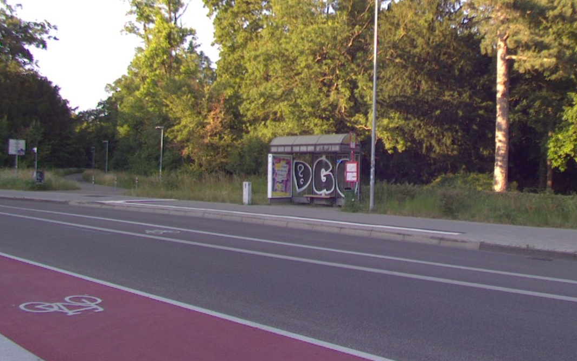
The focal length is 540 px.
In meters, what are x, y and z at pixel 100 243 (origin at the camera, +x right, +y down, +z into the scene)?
(-3.86, 1.25, 11.61)

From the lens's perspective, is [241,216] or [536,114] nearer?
[241,216]

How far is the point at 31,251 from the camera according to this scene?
10350mm

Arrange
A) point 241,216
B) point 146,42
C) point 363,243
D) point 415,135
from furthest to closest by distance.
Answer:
point 146,42, point 415,135, point 241,216, point 363,243

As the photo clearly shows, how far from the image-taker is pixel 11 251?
10.5 meters

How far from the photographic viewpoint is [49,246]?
11.2 metres

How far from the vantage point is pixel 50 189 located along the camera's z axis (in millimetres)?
37758

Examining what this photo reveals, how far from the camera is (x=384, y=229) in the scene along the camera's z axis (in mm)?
14409

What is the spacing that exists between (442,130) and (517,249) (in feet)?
111

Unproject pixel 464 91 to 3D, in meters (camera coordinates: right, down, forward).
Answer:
(15.03, -7.33, 44.72)

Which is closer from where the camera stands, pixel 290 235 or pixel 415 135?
pixel 290 235

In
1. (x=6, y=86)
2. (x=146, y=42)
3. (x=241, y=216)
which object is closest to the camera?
(x=241, y=216)

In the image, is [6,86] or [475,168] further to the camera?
[6,86]

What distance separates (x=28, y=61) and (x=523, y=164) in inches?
2267

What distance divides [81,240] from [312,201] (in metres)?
12.7

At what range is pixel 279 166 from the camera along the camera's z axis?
24.0m

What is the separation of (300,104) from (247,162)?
5.57 m

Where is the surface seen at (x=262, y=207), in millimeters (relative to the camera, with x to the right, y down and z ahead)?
(-1067, 1091, 23622)

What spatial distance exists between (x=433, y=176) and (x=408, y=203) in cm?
2768

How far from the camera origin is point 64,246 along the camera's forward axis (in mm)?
11102

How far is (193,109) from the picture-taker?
41.4 metres

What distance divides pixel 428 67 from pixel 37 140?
4113 cm

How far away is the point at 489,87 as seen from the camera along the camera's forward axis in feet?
163
